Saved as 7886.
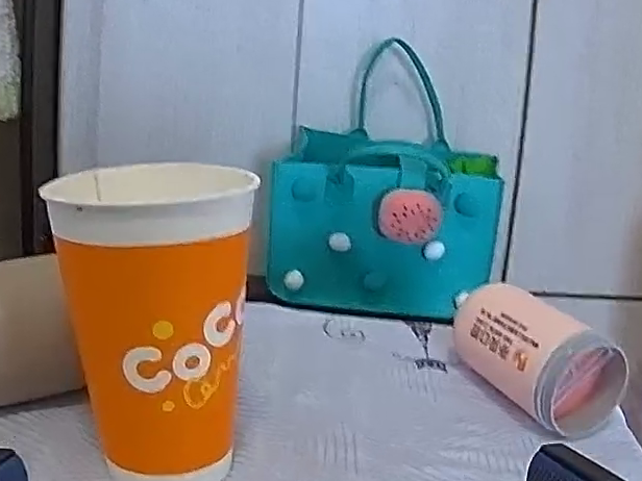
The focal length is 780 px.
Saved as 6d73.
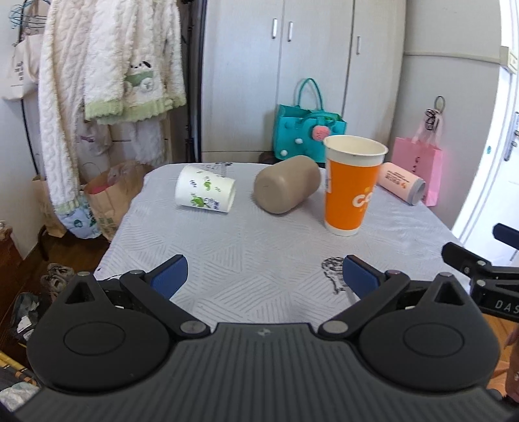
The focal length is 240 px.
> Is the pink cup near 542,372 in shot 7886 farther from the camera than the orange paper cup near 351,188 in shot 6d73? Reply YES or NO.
YES
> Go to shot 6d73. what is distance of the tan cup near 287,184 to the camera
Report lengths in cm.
35.2
